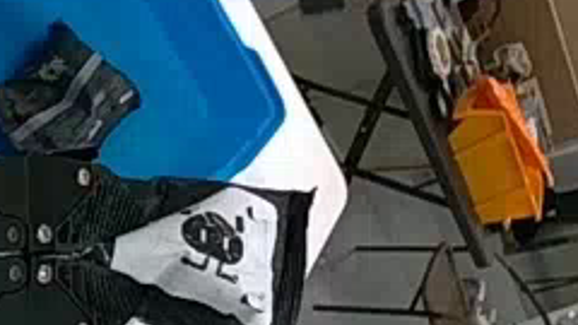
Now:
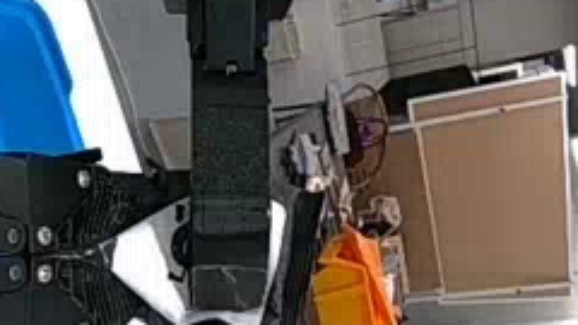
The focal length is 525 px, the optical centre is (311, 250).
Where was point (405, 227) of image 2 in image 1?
[538, 74]
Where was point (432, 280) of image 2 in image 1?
[576, 128]
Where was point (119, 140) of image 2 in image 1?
[250, 22]
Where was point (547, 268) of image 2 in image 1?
out of view
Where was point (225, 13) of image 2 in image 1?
out of view
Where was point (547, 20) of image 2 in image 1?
out of view
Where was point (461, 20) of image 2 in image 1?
out of view
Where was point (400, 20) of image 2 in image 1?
out of view
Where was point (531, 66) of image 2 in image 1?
out of view
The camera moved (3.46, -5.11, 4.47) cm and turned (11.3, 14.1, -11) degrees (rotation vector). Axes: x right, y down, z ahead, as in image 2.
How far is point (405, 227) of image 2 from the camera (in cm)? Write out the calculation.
Same point in image 1: (538, 74)
Lens distortion: small
Without the rotation = (538, 74) rotated by (-11.3, -14.1, 11) degrees = (408, 221)
Disparity in y = 221 - 227 = -6 px, too small to triangulate
Estimated depth ≈ 348.9 cm
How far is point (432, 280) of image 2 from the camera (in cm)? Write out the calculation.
Same point in image 1: (576, 128)
Lens distortion: small
Without the rotation = (576, 128) rotated by (-11.3, -14.1, 11) degrees = (433, 275)
Disparity in y = 275 - 280 = -5 px, too small to triangulate
Estimated depth ≈ 356.6 cm
